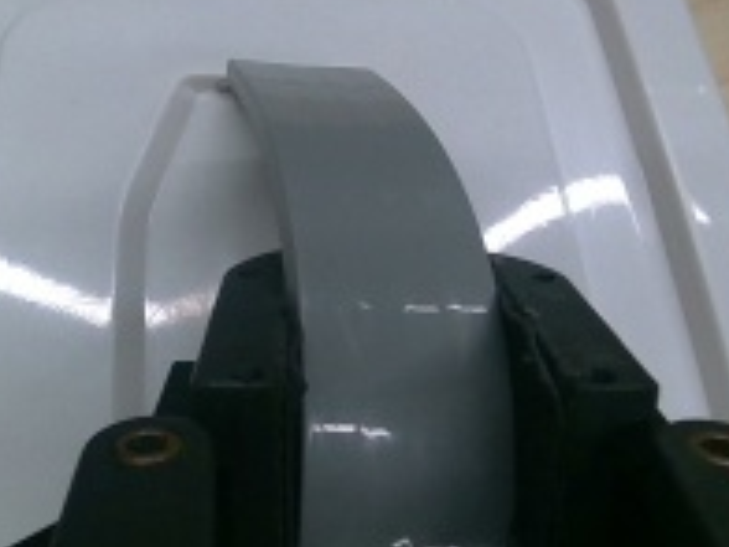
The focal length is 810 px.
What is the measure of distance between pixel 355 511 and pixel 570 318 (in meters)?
0.03

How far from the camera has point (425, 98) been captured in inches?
6.19

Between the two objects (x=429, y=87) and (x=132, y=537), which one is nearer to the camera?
(x=132, y=537)

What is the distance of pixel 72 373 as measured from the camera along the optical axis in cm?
12.9

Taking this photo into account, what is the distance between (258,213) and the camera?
13.9 cm

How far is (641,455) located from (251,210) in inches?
3.35

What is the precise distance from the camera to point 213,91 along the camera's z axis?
15.4 cm

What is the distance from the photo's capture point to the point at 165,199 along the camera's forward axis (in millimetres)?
141

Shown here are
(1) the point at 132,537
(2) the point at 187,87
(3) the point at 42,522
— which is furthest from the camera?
(2) the point at 187,87

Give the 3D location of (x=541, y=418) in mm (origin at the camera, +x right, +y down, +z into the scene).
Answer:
(16, 13, 75)

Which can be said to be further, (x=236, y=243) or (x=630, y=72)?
(x=630, y=72)

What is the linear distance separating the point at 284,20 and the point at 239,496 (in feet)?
0.37

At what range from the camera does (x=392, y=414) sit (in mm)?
76

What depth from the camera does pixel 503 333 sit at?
8.4cm

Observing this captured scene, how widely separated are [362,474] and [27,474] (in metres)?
0.07

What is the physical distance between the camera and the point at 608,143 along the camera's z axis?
0.16m

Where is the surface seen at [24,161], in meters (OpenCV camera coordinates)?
(-0.062, -0.020, 0.143)

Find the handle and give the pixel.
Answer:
(381, 262)
